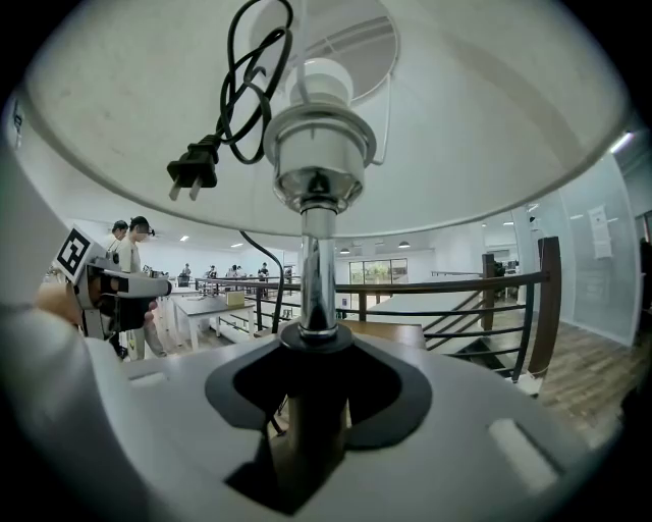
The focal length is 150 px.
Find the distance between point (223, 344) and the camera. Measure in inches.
Around 77.9 inches.

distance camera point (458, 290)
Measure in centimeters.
Around 90.2 centimeters.

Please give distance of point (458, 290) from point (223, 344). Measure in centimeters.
Around 300.6 centimeters.

